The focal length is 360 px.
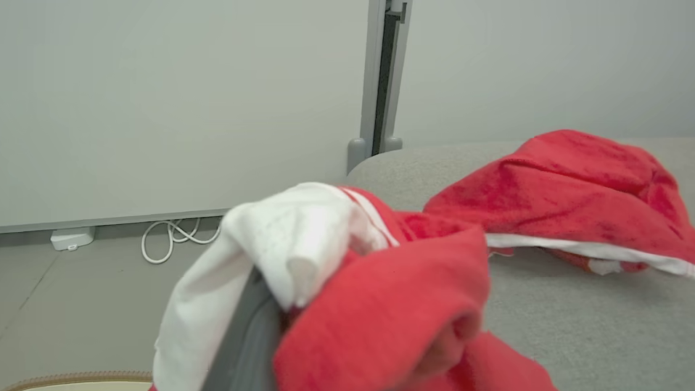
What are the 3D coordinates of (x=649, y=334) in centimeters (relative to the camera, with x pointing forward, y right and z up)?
(25.7, 20.7, -9.6)

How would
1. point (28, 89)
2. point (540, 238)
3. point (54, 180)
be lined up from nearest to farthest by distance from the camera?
point (540, 238) → point (28, 89) → point (54, 180)

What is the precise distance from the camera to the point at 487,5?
0.671 m

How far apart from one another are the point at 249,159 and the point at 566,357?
0.652 metres

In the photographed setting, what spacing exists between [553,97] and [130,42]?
2.775ft

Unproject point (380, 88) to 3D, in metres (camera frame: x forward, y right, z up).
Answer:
(0.737, 0.063, 0.216)

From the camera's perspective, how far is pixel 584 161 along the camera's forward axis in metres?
0.303

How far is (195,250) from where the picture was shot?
80.1cm

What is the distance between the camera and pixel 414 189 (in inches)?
16.49

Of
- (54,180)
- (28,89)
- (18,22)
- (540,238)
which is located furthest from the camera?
(54,180)

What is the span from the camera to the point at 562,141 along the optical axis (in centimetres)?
32.8

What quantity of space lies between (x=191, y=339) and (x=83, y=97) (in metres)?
0.729

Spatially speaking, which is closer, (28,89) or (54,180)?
(28,89)

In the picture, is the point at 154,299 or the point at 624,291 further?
the point at 154,299

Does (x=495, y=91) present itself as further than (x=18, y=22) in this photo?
Yes

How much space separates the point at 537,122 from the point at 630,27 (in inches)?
9.05

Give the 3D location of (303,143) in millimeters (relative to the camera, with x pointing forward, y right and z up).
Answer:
(760, -96, 111)

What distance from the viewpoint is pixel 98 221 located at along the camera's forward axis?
767mm

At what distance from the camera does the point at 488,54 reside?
28.56 inches

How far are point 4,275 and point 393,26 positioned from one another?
99.8cm

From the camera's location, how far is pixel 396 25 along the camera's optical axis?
665mm

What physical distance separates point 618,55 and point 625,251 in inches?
27.42

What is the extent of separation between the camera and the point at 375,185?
44.8 centimetres
